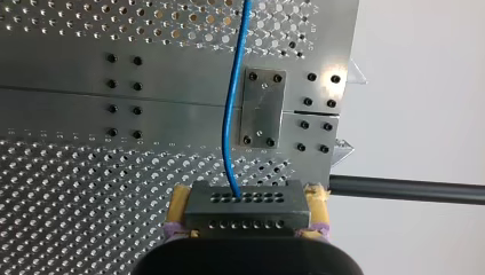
the small screwed metal plate width, estimated: 4.9 centimeters.
camera range to the small screwed metal plate: 42.9 centimeters.
the small screwed metal plate max extent: 9.7 centimeters.
